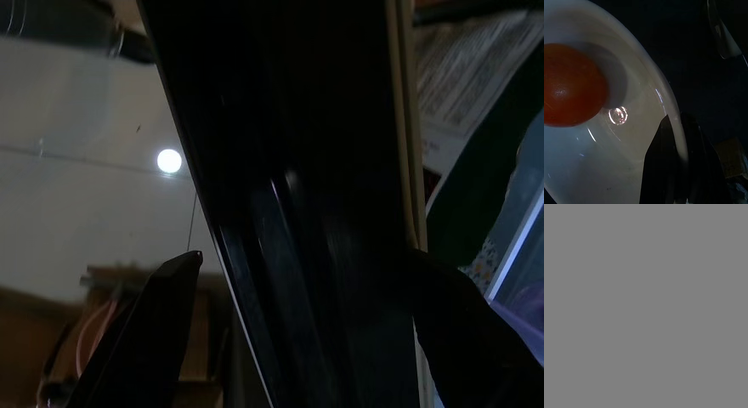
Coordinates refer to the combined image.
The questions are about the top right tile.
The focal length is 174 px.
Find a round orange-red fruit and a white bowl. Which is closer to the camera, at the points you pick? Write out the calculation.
Round orange-red fruit: at (566, 85), depth ≈ 9.9 cm
White bowl: at (615, 145), depth ≈ 15.3 cm
Comparison: 9.9 < 15.3
Answer: round orange-red fruit
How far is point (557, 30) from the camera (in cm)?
10.5
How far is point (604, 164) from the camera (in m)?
0.15
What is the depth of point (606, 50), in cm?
11.4
